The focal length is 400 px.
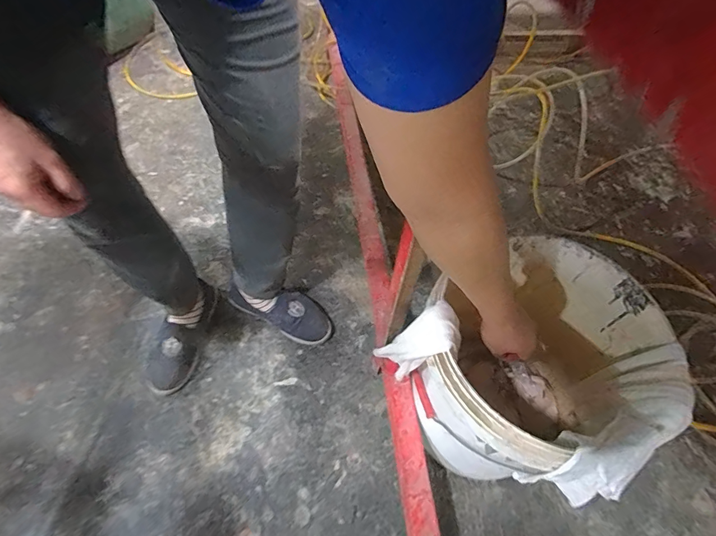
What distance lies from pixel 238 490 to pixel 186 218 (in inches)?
25.96

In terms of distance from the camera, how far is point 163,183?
1.077 metres

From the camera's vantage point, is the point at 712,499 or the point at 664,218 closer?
the point at 712,499

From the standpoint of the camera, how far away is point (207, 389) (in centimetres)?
80.1

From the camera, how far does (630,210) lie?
1160mm

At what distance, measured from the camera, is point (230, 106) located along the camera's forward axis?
493mm

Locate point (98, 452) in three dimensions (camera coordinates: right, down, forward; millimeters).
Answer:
(-466, 332, 726)

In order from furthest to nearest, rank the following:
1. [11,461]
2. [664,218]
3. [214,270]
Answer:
[664,218], [214,270], [11,461]

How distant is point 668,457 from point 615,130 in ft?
3.454

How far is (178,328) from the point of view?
81.7 cm

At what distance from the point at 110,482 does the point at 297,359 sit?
15.03 inches

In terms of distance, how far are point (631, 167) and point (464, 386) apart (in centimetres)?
116.7

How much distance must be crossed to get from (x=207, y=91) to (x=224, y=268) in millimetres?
525

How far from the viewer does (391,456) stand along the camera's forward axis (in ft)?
2.469

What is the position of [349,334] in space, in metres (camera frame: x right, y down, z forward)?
(-0.018, 0.145, 0.883)

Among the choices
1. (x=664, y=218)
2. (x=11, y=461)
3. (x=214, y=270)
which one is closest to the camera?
(x=11, y=461)

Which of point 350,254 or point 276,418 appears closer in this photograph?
point 276,418

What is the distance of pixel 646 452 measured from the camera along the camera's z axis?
0.436 m

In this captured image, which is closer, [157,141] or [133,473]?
[133,473]

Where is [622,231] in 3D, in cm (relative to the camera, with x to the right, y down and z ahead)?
(72.9, -10.1, 111.3)

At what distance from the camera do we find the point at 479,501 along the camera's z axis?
72.2cm

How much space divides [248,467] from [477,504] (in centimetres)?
41.5

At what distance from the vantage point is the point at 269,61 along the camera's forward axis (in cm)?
47.7
